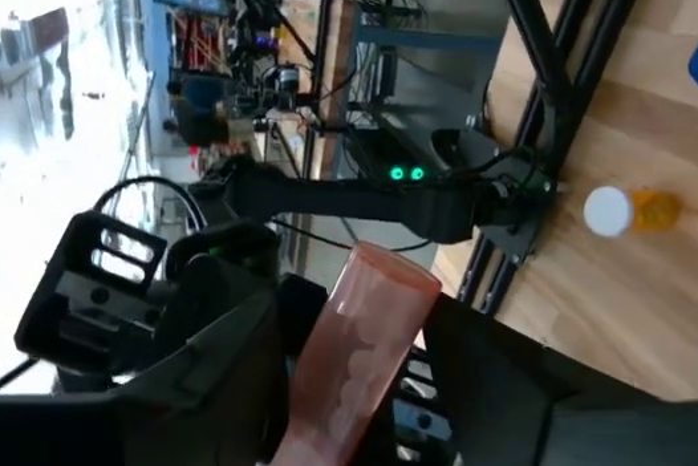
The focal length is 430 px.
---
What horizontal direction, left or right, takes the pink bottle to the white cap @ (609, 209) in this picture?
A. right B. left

A.

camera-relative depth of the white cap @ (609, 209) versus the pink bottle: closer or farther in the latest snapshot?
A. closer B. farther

B.

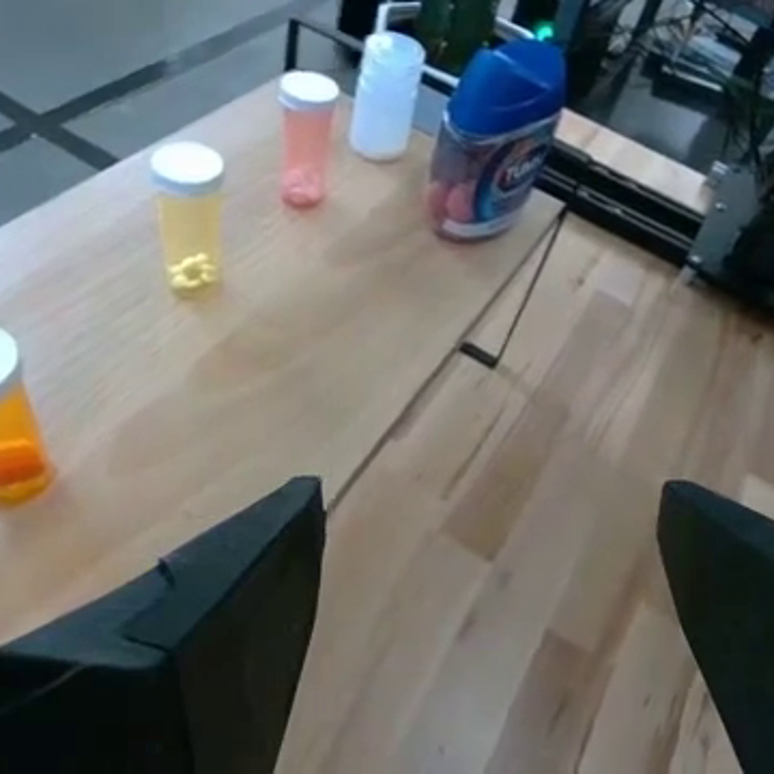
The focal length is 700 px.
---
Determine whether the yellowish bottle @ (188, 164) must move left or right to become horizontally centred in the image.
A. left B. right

B.

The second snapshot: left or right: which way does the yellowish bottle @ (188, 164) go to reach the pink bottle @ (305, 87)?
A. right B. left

A.

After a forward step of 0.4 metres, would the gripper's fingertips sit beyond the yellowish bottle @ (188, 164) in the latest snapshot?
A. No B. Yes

B.

